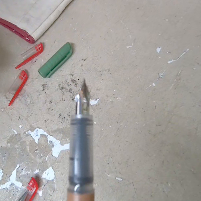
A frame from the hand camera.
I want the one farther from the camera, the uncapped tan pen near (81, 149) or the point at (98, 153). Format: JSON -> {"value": "point at (98, 153)"}
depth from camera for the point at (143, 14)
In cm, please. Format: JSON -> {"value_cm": 30.7}
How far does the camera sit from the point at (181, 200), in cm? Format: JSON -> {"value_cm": 20.7}
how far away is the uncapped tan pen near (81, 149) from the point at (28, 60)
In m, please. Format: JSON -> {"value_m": 0.241}
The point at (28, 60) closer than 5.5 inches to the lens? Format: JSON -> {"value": false}
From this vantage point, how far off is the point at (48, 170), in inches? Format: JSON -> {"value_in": 9.0}
